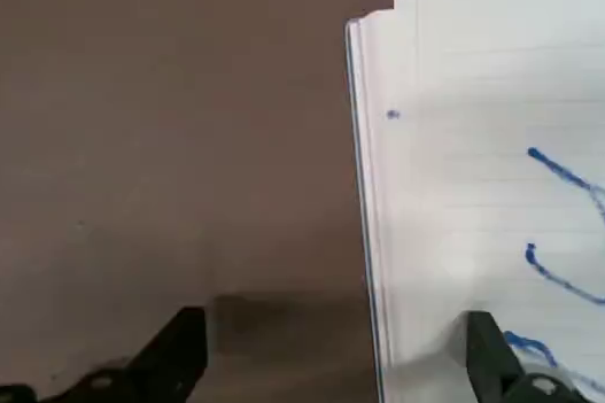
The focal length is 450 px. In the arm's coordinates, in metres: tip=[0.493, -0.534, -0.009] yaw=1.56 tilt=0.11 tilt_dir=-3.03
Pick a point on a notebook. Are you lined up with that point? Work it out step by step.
Notebook: at (544, 119)
Going straight down, the gripper lands at: (338, 316)
Offset right in the picture ≈ 0.065 m
Offset up in the picture ≈ 0.067 m
Picture right, in the arm's axes = (cos(yaw), sin(yaw)) = (cos(1.56), sin(1.56)) = (0.011, 1.000)
Picture up, in the arm's axes = (-sin(yaw), cos(yaw)) = (-1.000, 0.011)
Move = offset right · picture right + offset up · picture up = 0.065 · (0.011, 1.000) + 0.067 · (-1.000, 0.011) = (-0.066, 0.066) m
Target = tip + move = (0.493, -0.534) + (-0.066, 0.066) = (0.427, -0.468) m
Distance to move = √((-0.066)² + 0.066²) = 0.093 m
Lined up (within 0.02 m)? 0.093 ≥ 0.02, so no
